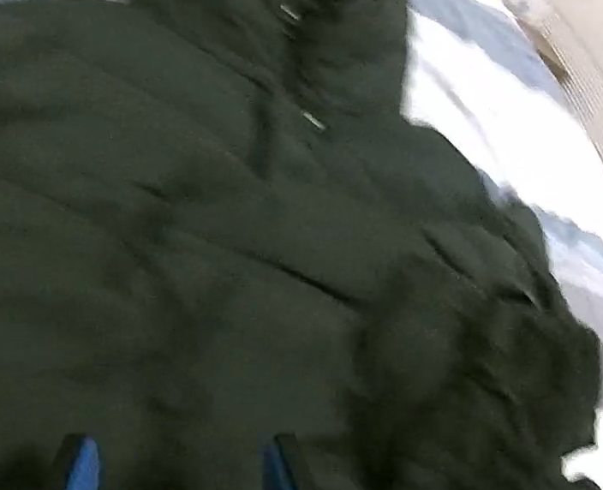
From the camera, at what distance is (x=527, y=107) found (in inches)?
31.43

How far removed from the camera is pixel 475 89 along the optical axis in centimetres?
68.5

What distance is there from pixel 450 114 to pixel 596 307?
0.294 m

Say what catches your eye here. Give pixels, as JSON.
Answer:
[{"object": "large black puffer jacket", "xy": [121, 247]}]

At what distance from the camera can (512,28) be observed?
42.79 inches

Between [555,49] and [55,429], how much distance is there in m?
2.052

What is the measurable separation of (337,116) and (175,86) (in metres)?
0.139

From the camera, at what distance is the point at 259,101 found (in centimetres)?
35.3

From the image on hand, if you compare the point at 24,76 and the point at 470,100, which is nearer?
the point at 24,76

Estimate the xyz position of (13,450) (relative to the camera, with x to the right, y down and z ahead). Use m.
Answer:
(-0.081, 0.058, 0.125)

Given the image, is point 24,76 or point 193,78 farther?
point 193,78

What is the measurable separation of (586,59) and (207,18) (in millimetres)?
1745

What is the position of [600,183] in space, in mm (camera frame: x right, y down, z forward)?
(566, -127, 871)

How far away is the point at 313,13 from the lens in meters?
0.394

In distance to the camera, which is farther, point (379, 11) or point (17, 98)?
point (379, 11)

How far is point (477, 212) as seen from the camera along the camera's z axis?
1.322 feet

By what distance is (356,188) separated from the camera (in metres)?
0.361

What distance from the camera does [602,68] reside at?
154.7 cm
